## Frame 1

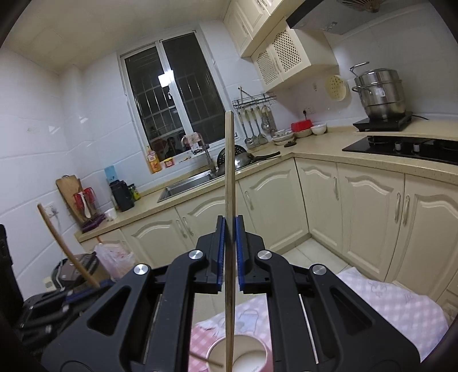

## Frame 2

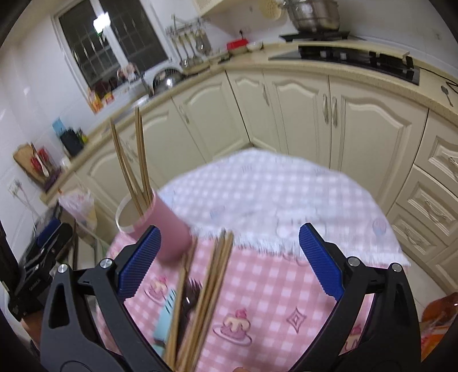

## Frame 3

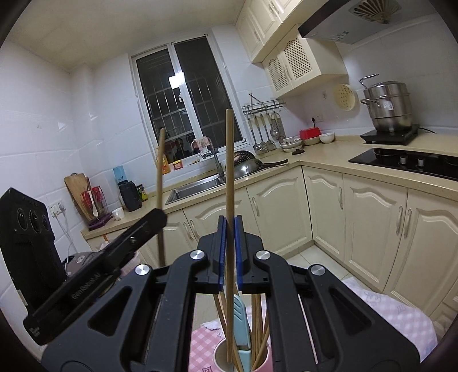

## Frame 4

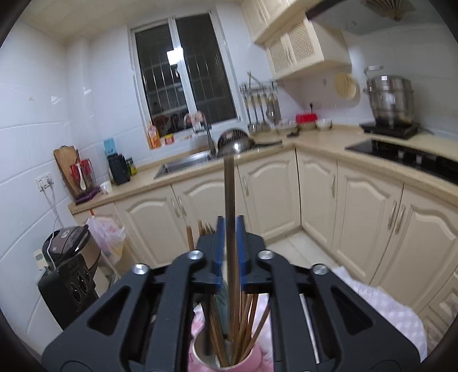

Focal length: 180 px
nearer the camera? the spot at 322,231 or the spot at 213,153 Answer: The spot at 322,231
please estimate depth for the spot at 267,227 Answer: 51.2 in
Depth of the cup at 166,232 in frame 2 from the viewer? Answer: 9.4 in
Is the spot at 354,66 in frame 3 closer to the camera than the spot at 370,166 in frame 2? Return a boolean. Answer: False
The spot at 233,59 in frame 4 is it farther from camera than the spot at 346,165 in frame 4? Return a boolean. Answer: True
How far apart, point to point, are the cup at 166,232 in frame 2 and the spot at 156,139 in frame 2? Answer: 40.0 in
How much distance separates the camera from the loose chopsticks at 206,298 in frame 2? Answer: 7.9 in
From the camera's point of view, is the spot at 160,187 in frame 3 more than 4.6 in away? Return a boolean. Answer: True
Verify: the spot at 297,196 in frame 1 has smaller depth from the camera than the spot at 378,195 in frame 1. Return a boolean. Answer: False
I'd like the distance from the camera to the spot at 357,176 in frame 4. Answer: 26.3 in
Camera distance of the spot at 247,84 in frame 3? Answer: 62.3 in
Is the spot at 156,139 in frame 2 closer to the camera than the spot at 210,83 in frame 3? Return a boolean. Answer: True
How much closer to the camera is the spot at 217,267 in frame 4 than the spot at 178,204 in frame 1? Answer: 38.1 in
